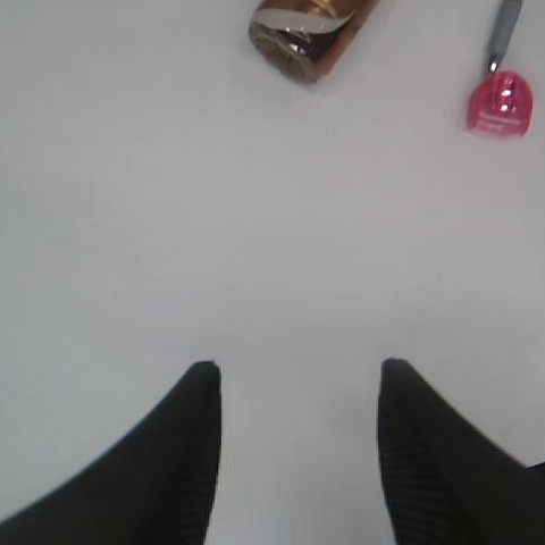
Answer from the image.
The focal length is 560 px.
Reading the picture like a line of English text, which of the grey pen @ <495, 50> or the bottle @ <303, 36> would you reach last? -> the grey pen
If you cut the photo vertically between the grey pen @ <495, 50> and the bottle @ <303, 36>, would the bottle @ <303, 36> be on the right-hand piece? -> no
